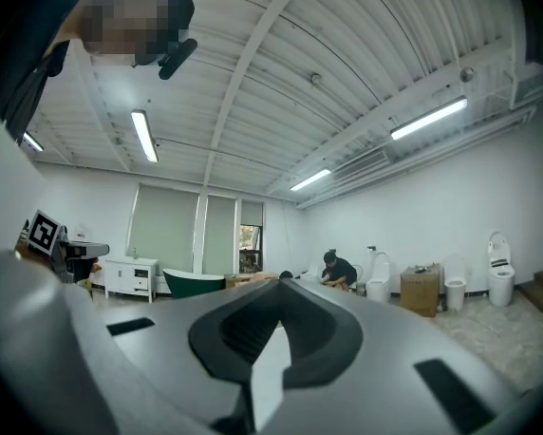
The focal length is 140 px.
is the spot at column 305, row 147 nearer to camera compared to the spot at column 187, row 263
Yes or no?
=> Yes.
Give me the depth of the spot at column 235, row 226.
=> Estimated at 13 ft.
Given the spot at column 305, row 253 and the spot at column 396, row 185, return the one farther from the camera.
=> My answer is the spot at column 305, row 253.
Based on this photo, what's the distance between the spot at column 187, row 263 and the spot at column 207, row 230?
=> Close to 3 ft.
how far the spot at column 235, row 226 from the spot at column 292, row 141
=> Roughly 8 ft.
